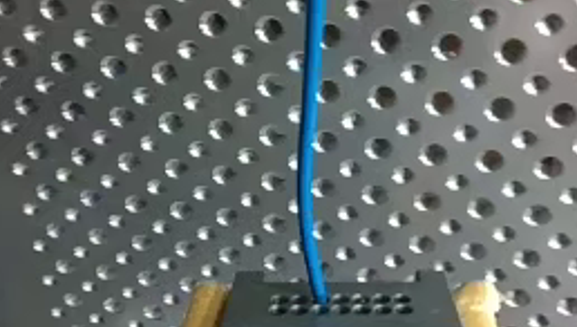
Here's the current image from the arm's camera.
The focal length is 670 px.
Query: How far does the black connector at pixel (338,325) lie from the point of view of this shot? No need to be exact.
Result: 0.11 meters
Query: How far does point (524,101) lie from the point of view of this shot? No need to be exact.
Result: 0.22 meters
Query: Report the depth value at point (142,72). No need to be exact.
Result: 0.25 meters
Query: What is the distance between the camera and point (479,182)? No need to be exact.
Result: 0.24 meters
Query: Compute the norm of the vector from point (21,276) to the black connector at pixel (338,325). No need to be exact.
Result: 0.25 meters
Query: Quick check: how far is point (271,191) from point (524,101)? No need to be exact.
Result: 0.10 meters
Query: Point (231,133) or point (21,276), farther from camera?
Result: point (21,276)
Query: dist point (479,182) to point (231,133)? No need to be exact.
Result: 0.09 meters
